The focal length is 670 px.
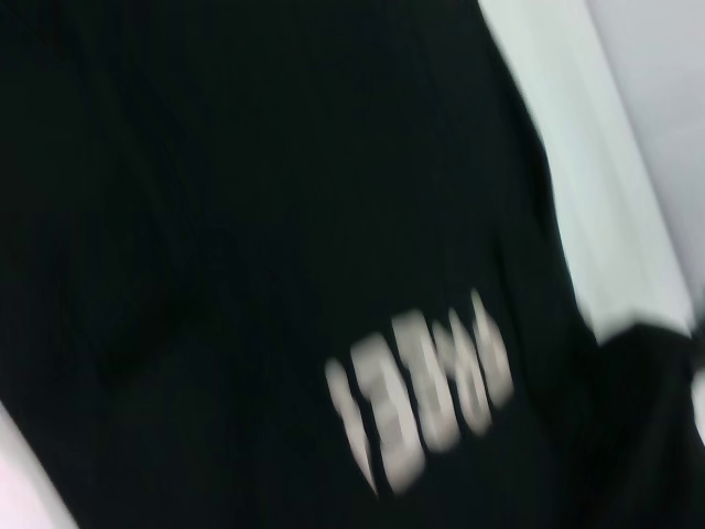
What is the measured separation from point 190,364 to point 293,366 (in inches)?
2.11

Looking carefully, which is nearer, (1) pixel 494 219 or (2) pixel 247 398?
(2) pixel 247 398

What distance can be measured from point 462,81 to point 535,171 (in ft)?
0.351

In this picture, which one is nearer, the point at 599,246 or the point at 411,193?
the point at 411,193

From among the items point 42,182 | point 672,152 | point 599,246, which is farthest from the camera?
point 672,152

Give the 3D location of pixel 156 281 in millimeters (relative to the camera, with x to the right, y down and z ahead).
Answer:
(-68, 5, 244)

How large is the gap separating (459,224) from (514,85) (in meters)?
0.190

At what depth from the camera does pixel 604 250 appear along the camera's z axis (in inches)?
24.15

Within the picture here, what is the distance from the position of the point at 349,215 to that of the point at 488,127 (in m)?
0.199

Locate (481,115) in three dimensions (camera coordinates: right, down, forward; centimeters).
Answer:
(10.0, -11.1, 49.0)

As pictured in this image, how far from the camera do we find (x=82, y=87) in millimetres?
242

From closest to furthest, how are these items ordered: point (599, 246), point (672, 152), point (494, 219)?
point (494, 219)
point (599, 246)
point (672, 152)

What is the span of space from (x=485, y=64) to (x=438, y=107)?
0.098 m

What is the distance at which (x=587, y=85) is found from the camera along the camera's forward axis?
70.7 cm

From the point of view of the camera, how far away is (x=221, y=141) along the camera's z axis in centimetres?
28.8

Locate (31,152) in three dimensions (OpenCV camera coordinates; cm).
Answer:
(-10.2, -3.7, 22.0)

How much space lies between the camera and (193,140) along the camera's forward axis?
0.905 feet

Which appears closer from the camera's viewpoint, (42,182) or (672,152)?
(42,182)

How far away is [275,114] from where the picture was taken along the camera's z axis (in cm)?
31.9

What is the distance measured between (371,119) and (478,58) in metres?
0.170

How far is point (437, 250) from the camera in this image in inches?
15.64

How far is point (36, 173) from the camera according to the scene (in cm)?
22.0

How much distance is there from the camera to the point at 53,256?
0.217 m
